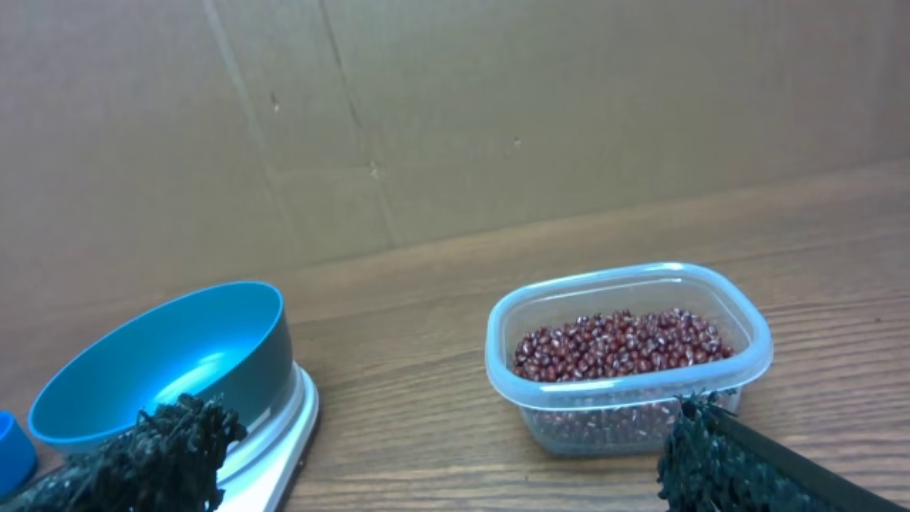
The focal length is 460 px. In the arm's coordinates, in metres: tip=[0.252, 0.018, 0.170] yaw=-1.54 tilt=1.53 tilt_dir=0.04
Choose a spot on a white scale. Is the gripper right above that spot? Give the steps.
White scale: pixel (258, 471)
Where the gripper would land: below the image
Offset right in the image ≈ -0.172 m
Offset up in the image ≈ 0.138 m
Image right, in the arm's axes = (cos(yaw), sin(yaw)) = (cos(-1.54), sin(-1.54)) = (0.031, -1.000)
Image up, in the arm's axes = (-sin(yaw), cos(yaw)) = (1.000, 0.031)
Move = offset right × image right + offset up × image up = -0.172 × (0.031, -1.000) + 0.138 × (1.000, 0.031) = (0.133, 0.176) m
Goal = tip + move = (0.252, 0.018) + (0.133, 0.176) = (0.385, 0.194) m
Length of the move = √(0.133² + 0.176²) = 0.221 m
Lined up (within 0.02 m)? 0.221 ≥ 0.02, so no
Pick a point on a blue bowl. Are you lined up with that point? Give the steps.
Blue bowl: pixel (204, 347)
Where the gripper would land: below the image
Offset right in the image ≈ -0.253 m
Offset up in the image ≈ 0.249 m
Image right, in the arm's axes = (cos(yaw), sin(yaw)) = (cos(-1.54), sin(-1.54)) = (0.031, -1.000)
Image up, in the arm's axes = (-sin(yaw), cos(yaw)) = (1.000, 0.031)
Move = offset right × image right + offset up × image up = -0.253 × (0.031, -1.000) + 0.249 × (1.000, 0.031) = (0.241, 0.261) m
Goal = tip + move = (0.252, 0.018) + (0.241, 0.261) = (0.493, 0.279) m
Length of the move = √(0.241² + 0.261²) = 0.355 m
Lined up (within 0.02 m)? 0.355 ≥ 0.02, so no
